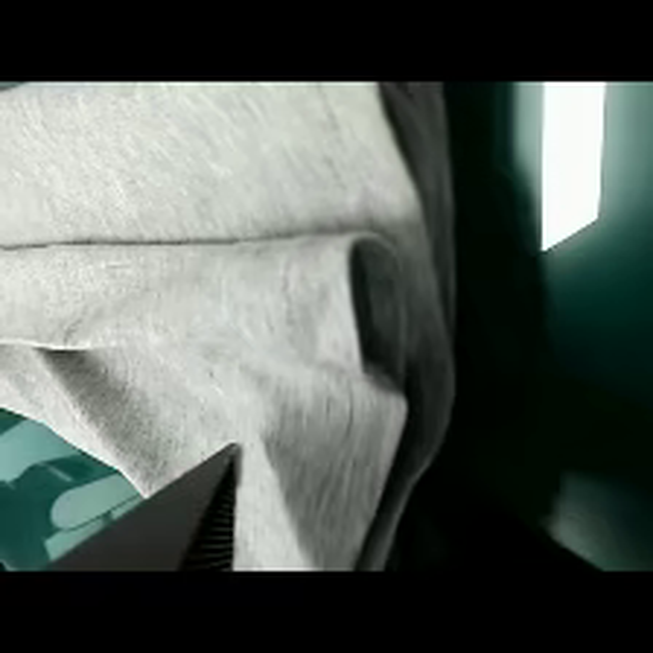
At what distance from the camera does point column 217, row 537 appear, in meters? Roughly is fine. About 0.14 m.
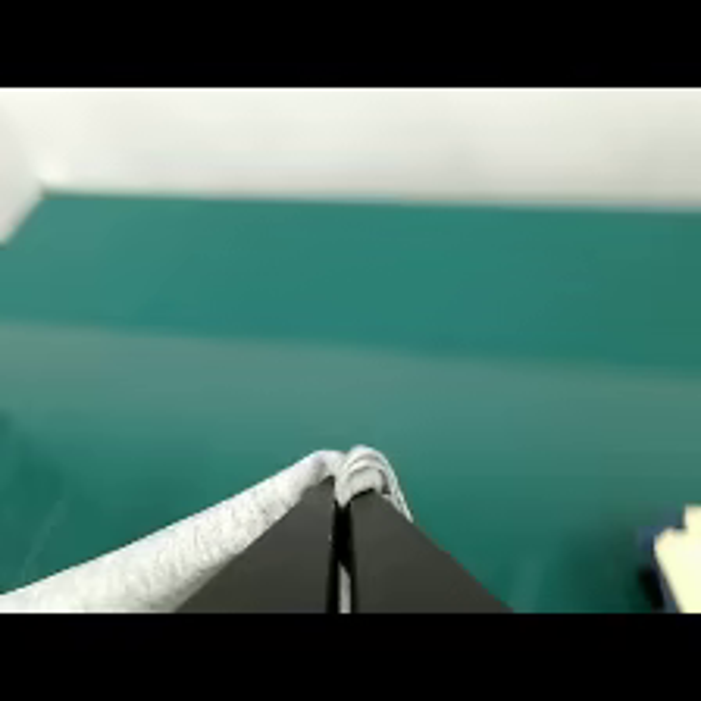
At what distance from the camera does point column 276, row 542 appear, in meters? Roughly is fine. About 0.13 m.
